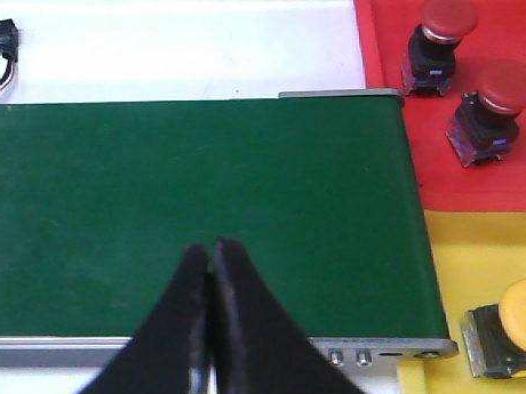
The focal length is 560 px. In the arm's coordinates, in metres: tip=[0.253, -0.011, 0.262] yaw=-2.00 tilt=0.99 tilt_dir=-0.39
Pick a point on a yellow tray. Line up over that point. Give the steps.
Yellow tray: pixel (484, 251)
Where the gripper would land: below the image
Gap right in the image ≈ 0.153 m
Gap up in the image ≈ 0.108 m
Image right, in the arm's axes = (cos(yaw), sin(yaw)) = (cos(-2.00), sin(-2.00)) = (-0.416, -0.909)
Image up, in the arm's axes = (-sin(yaw), cos(yaw)) = (0.909, -0.416)
Move = gap right · image right + gap up · image up = 0.153 · (-0.416, -0.909) + 0.108 · (0.909, -0.416) = (0.035, -0.184) m
Goal = tip + move = (0.253, -0.011) + (0.035, -0.184) = (0.288, -0.195) m
Length of the move = √(0.035² + (-0.184)²) = 0.187 m
Lined up before the move (within 0.02 m)? 0.187 ≥ 0.02, so no
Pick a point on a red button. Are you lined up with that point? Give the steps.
Red button: pixel (448, 15)
Where the gripper would land: below the image
Gap right in the image ≈ 0.145 m
Gap up in the image ≈ 0.241 m
Image right, in the arm's axes = (cos(yaw), sin(yaw)) = (cos(-2.00), sin(-2.00)) = (-0.416, -0.909)
Image up, in the arm's axes = (-sin(yaw), cos(yaw)) = (0.909, -0.416)
Move = gap right · image right + gap up · image up = 0.145 · (-0.416, -0.909) + 0.241 · (0.909, -0.416) = (0.159, -0.232) m
Goal = tip + move = (0.253, -0.011) + (0.159, -0.232) = (0.412, -0.243) m
Length of the move = √(0.159² + (-0.232)²) = 0.281 m
Lined up (within 0.02 m)? 0.281 ≥ 0.02, so no
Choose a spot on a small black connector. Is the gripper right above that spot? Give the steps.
Small black connector: pixel (4, 32)
Where the gripper would land: below the image
Gap right in the image ≈ -0.194 m
Gap up in the image ≈ 0.309 m
Image right, in the arm's axes = (cos(yaw), sin(yaw)) = (cos(-2.00), sin(-2.00)) = (-0.416, -0.909)
Image up, in the arm's axes = (-sin(yaw), cos(yaw)) = (0.909, -0.416)
Move = gap right · image right + gap up · image up = -0.194 · (-0.416, -0.909) + 0.309 · (0.909, -0.416) = (0.362, 0.048) m
Goal = tip + move = (0.253, -0.011) + (0.362, 0.048) = (0.615, 0.037) m
Length of the move = √(0.362² + 0.048²) = 0.365 m
Lined up (within 0.02 m)? 0.365 ≥ 0.02, so no
